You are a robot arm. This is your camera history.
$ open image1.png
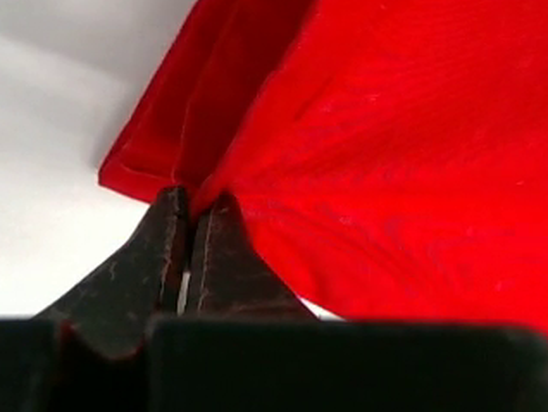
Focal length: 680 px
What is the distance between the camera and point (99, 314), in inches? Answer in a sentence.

That's 3.2 inches.

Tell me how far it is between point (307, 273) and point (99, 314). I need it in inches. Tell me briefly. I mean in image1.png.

Estimated: 3.9 inches.

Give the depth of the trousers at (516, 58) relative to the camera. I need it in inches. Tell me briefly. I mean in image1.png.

Maybe 5.4 inches.

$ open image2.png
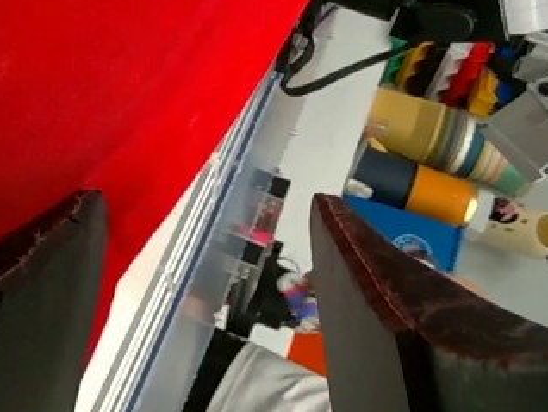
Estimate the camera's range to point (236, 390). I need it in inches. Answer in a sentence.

The camera is 46.2 inches from point (236, 390).

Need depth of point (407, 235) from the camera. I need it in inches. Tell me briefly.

106.4 inches or so.

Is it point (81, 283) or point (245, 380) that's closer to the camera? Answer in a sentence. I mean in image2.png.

Point (81, 283) sits closer.

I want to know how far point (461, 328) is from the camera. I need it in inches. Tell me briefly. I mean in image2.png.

Roughly 3.1 inches.

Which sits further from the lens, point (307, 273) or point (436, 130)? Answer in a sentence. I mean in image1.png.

Point (307, 273), it's more distant.

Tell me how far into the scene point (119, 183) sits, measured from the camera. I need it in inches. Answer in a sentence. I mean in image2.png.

It's roughly 6.9 inches from the lens.

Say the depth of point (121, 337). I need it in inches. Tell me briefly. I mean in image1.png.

Approximately 2.9 inches.

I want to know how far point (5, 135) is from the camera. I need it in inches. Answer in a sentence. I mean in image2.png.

The depth is 4.6 inches.

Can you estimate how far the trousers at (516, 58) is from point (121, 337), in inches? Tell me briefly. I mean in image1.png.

roughly 4.0 inches

